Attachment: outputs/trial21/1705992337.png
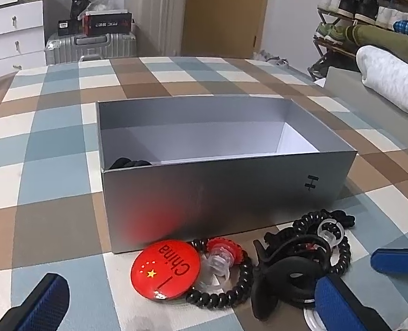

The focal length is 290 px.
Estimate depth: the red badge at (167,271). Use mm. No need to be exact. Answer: approx. 154 millimeters
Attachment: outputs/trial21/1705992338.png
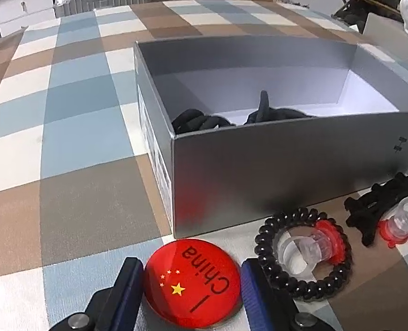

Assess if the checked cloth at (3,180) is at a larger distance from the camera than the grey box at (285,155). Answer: yes
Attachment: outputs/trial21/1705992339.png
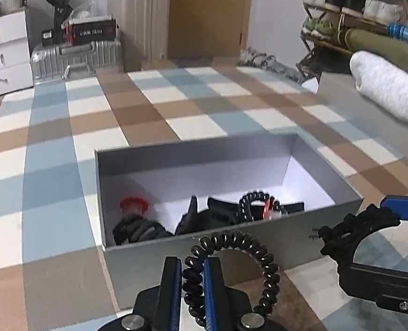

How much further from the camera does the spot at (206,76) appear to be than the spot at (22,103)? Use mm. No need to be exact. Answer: approx. 157 millimeters
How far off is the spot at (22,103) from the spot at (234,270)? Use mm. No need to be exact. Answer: approx. 455 millimeters
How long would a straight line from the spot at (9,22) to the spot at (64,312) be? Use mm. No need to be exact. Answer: approx. 1620 millimeters
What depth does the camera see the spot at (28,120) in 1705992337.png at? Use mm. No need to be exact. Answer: approx. 309 millimeters
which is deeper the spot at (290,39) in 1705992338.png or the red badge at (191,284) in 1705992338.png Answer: the spot at (290,39) in 1705992338.png
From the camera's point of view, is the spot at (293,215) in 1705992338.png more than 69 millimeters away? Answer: yes
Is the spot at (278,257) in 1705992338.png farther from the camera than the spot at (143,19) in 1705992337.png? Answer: no
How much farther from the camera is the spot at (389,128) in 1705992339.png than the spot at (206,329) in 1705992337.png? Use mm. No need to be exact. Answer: 290 millimeters
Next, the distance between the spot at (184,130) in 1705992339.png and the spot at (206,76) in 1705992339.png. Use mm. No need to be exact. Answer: approx. 256 millimeters
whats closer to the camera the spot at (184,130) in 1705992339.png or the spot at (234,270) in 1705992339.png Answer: the spot at (234,270) in 1705992339.png
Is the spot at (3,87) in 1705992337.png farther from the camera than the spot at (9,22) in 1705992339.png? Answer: no
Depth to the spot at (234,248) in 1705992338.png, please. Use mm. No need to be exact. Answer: approx. 137 millimeters
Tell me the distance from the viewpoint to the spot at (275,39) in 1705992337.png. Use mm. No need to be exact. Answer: approx. 2220 millimeters
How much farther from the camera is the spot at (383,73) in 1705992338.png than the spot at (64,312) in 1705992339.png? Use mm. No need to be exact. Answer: 29 millimeters
